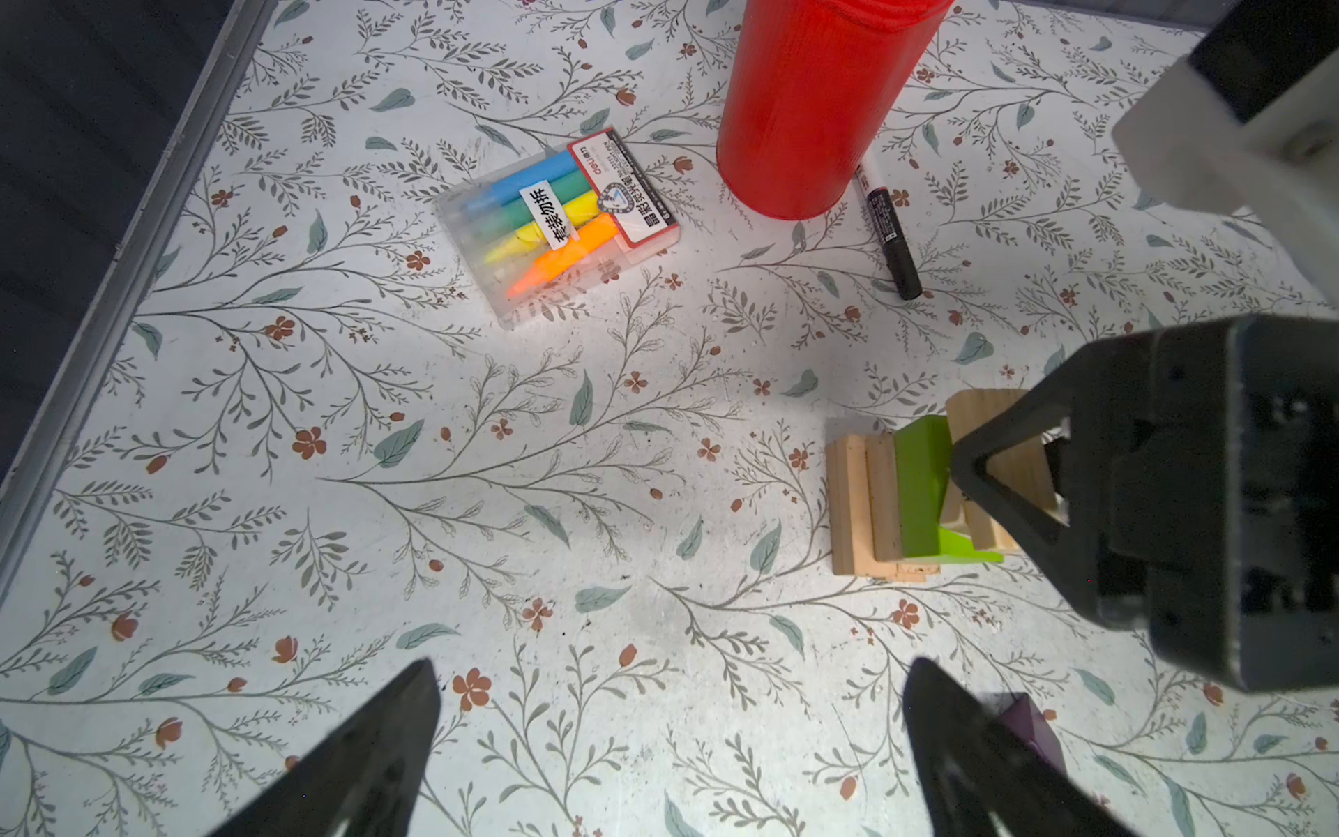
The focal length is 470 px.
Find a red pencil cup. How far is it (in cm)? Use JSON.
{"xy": [825, 59], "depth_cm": 25.2}
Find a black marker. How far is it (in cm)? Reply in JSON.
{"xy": [886, 224], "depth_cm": 34.5}
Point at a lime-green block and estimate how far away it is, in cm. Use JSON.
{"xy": [923, 440], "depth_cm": 22.0}
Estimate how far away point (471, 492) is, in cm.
27.8
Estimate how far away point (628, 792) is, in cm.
24.2
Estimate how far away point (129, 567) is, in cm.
25.2
